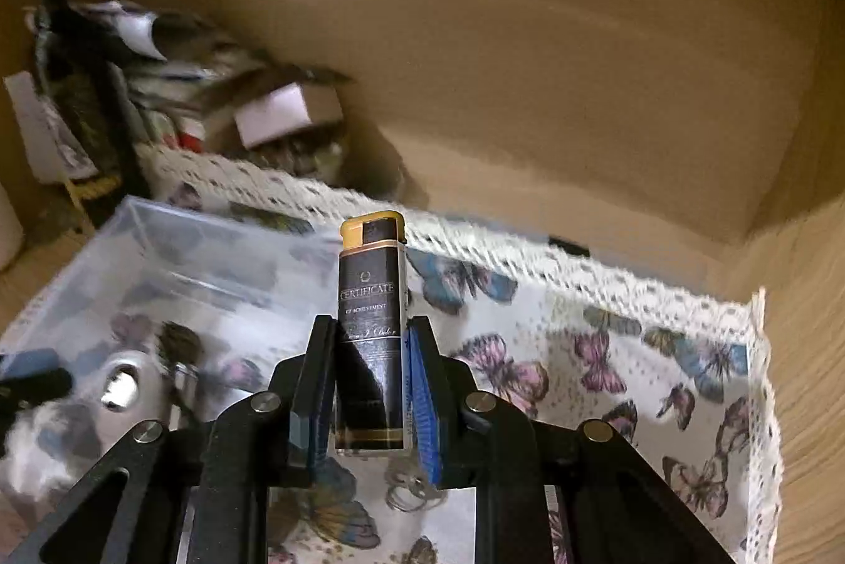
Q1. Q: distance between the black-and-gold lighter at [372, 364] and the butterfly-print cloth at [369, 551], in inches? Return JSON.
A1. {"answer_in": 5.2}

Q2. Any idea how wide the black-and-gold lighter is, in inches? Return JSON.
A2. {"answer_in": 0.8}

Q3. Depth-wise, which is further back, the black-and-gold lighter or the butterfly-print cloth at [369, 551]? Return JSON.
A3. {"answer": "butterfly-print cloth"}

